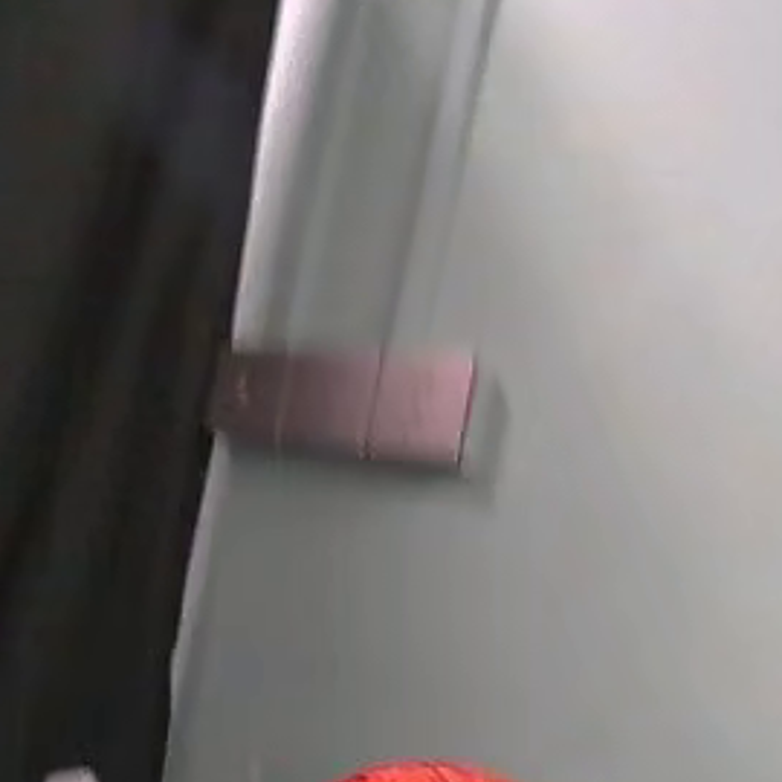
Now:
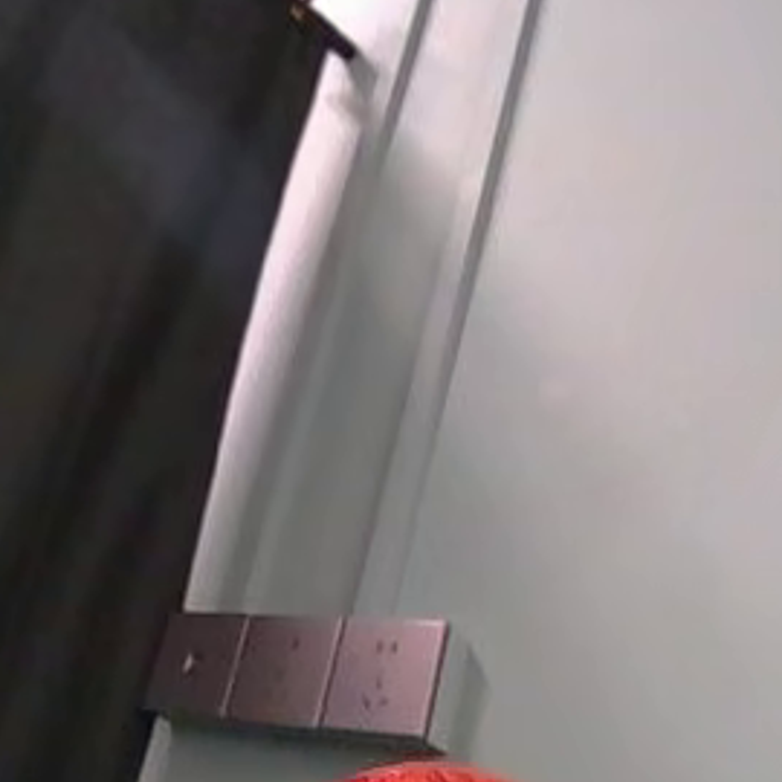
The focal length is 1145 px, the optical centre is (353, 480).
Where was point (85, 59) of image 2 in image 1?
out of view
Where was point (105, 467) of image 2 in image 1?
[151, 210]
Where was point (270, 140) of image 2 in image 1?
out of view
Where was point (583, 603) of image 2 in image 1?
[598, 339]
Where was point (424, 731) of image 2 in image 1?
[458, 454]
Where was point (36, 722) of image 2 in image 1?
[112, 448]
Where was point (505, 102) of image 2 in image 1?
out of view
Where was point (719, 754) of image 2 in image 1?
[711, 474]
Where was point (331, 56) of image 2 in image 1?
out of view
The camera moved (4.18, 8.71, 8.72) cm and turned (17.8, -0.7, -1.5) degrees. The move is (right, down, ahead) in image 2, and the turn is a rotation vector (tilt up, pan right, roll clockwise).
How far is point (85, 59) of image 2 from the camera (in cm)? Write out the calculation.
Same point in image 1: out of view, so can't triangulate
Depth by eye ≈ 97.7 cm
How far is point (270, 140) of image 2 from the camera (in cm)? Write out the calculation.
Same point in image 1: out of view, so can't triangulate
Depth by eye ≈ 113.8 cm
